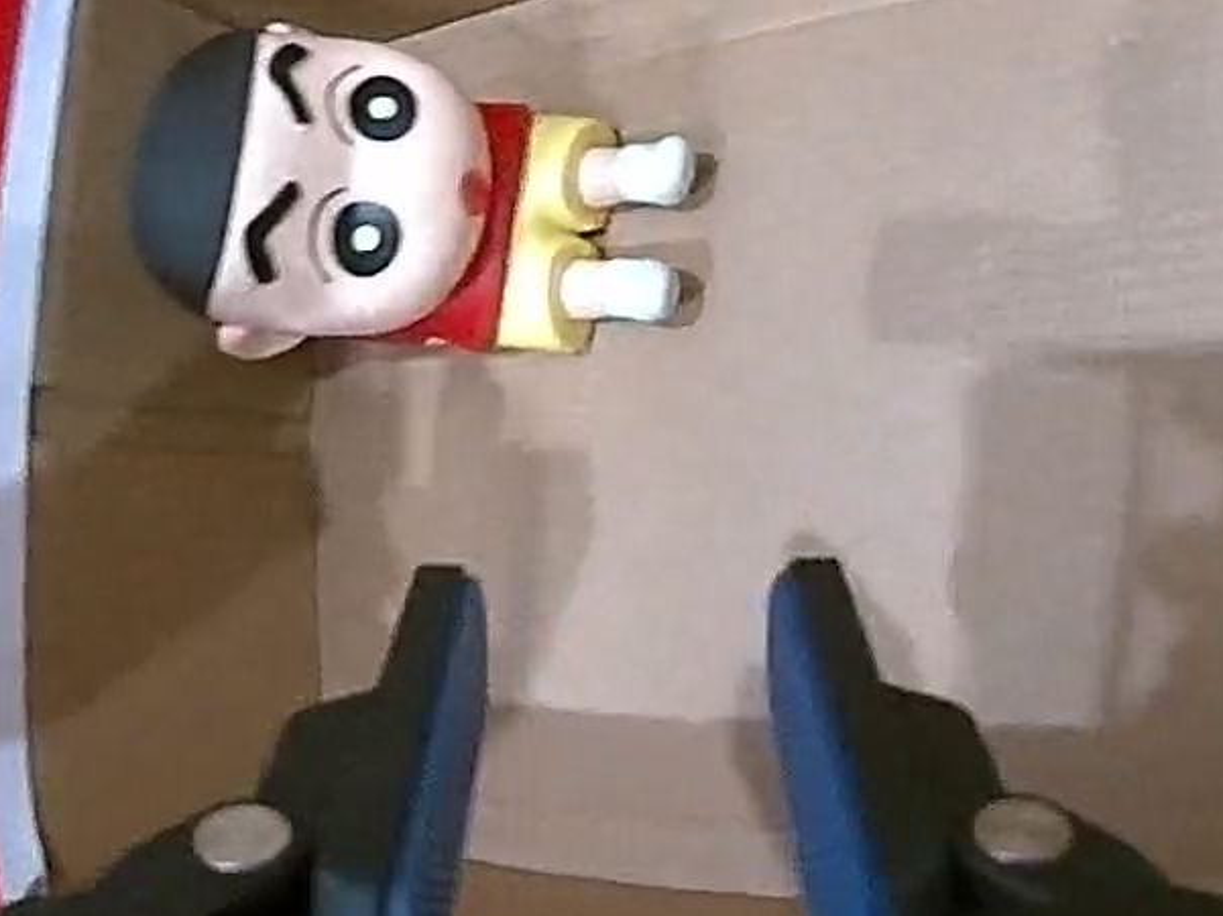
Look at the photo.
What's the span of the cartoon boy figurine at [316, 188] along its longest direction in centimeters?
9.7 centimetres.
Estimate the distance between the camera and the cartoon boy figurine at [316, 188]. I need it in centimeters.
22.3 centimetres.
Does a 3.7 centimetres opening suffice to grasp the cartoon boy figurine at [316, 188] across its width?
No.
